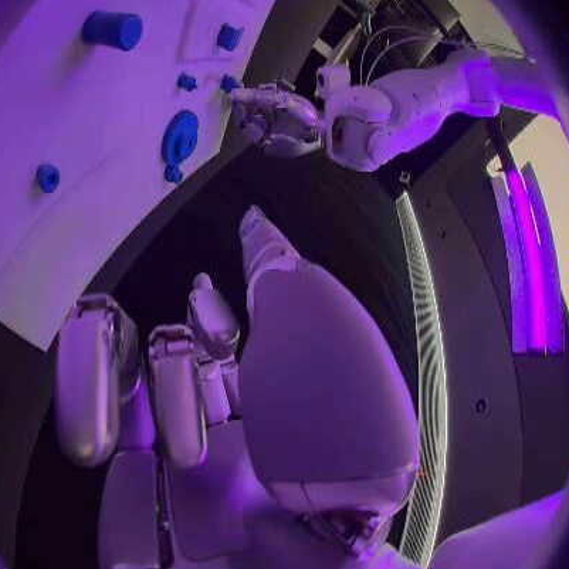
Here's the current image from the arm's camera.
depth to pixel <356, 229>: 131.5 centimetres
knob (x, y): <180, 139>
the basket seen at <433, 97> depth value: basket not visible
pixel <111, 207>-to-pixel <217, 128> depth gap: 14.4 centimetres
